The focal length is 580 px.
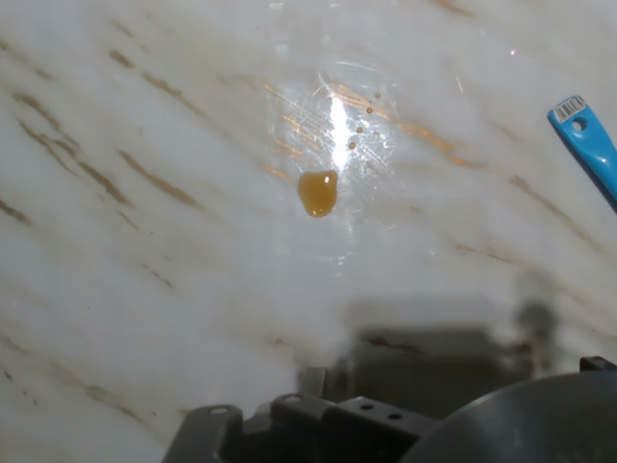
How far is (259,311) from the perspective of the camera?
0.430 meters

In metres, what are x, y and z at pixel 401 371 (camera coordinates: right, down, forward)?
(0.068, 0.102, 0.423)

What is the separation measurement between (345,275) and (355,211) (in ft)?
0.157

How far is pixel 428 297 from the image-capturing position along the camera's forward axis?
42.1cm

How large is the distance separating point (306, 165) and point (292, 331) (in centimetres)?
12.2

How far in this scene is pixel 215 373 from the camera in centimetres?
43.3

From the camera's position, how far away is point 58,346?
17.41 inches

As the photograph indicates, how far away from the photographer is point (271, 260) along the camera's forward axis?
429 mm

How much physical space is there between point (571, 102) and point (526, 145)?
0.044 m

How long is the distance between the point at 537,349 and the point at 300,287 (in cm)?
18.0

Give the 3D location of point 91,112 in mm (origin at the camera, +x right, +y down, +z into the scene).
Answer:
(-157, -86, 437)

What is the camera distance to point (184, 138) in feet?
1.417

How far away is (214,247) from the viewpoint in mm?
432

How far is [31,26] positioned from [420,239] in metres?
0.322

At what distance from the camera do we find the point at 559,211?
0.413 metres

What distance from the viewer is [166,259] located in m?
0.435

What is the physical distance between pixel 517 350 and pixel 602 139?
0.530ft

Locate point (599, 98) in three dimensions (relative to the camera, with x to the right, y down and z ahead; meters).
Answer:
(0.210, -0.096, 0.409)
